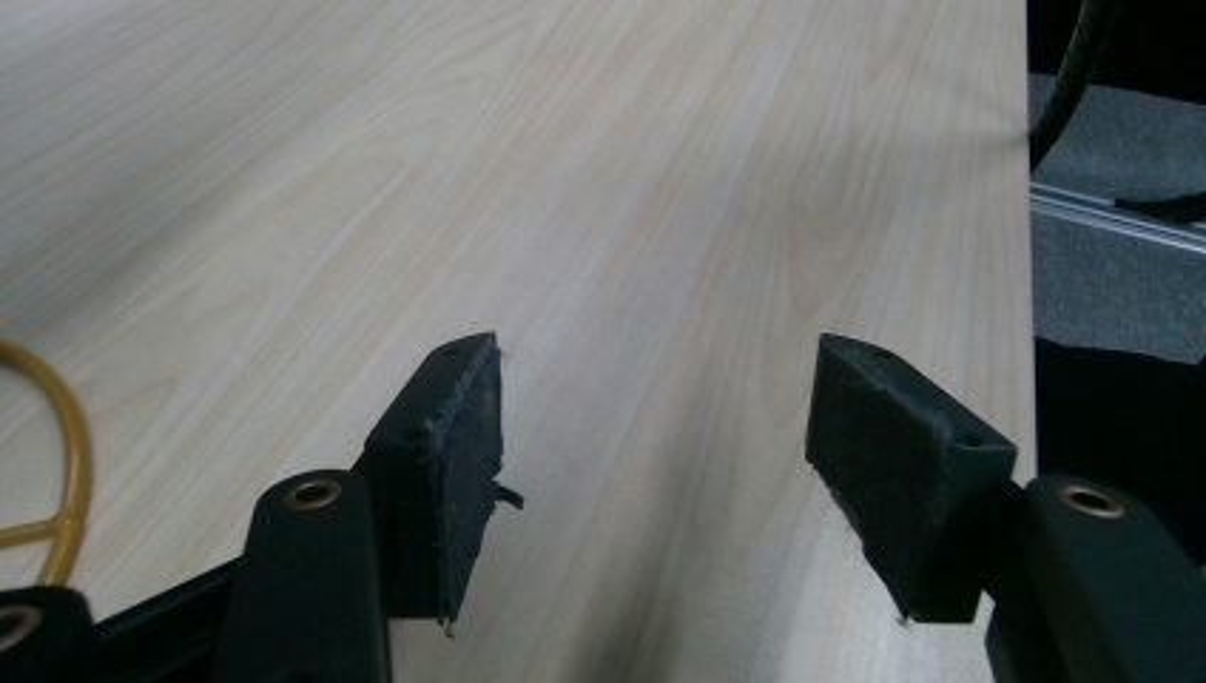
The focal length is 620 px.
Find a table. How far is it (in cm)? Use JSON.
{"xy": [570, 140], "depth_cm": 25.3}
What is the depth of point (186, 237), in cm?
21.8
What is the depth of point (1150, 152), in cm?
139.8
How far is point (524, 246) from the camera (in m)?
0.217
